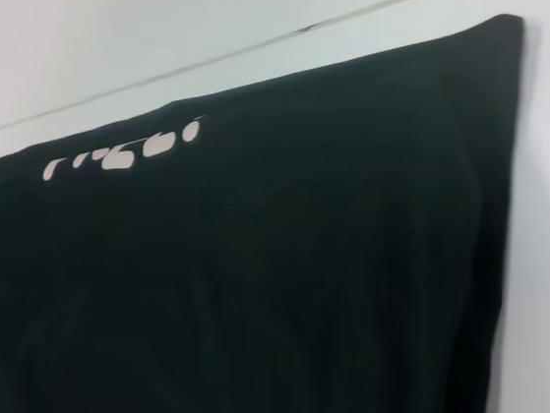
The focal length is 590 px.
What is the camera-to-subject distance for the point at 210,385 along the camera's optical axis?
0.266 meters

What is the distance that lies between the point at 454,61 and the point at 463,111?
0.125 ft

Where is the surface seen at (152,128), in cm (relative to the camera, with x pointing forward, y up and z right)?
(42.6, 5.6, -8.7)

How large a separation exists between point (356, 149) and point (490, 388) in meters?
0.137

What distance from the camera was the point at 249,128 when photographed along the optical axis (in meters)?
0.367

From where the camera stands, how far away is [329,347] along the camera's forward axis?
24.6 cm

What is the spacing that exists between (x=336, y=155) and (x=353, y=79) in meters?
0.059

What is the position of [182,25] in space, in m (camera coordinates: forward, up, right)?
(0.516, 0.156, -0.079)

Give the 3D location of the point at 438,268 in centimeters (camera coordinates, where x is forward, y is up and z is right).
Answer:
(24.4, -2.6, 6.7)

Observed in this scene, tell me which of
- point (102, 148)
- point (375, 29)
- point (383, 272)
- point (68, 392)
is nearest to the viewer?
point (383, 272)

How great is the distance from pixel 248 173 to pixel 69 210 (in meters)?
0.150

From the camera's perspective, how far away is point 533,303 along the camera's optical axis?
0.222 meters

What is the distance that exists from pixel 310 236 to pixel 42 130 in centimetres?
34.4

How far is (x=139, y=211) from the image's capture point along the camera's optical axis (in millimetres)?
370

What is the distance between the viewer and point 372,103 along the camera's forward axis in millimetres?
322

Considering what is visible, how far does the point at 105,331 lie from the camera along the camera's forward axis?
1.054ft

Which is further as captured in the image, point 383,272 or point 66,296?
point 66,296

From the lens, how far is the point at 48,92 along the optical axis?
1.896ft

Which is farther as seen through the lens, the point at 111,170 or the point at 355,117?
the point at 111,170

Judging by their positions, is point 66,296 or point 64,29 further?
point 64,29

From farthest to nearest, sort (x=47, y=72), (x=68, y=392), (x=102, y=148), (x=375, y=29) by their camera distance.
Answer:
(x=47, y=72) → (x=102, y=148) → (x=375, y=29) → (x=68, y=392)

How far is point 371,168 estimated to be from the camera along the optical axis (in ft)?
0.963

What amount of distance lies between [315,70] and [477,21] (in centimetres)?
9.6
